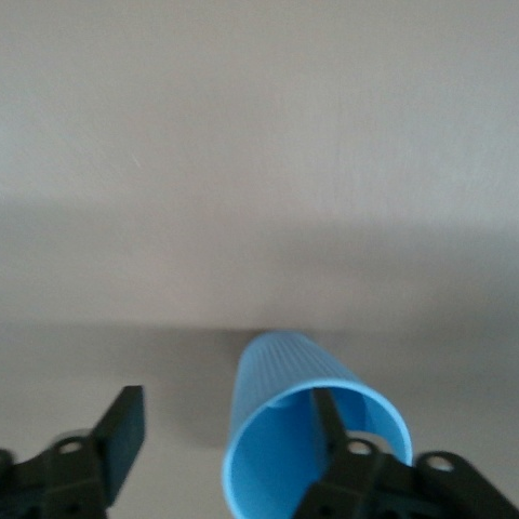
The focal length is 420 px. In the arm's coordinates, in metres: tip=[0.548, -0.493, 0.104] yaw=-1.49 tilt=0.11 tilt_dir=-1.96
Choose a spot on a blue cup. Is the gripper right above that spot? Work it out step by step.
Blue cup: pixel (271, 465)
Going straight down, the gripper lands at: (225, 422)
Error right in the image ≈ 0.023 m
Error up in the image ≈ -0.044 m
Image right, in the arm's axes = (cos(yaw), sin(yaw)) = (cos(-1.49), sin(-1.49)) = (0.081, -0.997)
Image up, in the arm's axes = (-sin(yaw), cos(yaw)) = (0.997, 0.081)
Move = error right × image right + error up × image up = 0.023 × (0.081, -0.997) + (-0.044) × (0.997, 0.081) = (-0.042, -0.026) m
Goal = tip + move = (0.548, -0.493) + (-0.042, -0.026) = (0.506, -0.519) m
Length of the move = √((-0.042)² + (-0.026)²) = 0.049 m
Lined up (within 0.02 m)? 0.049 ≥ 0.02, so no
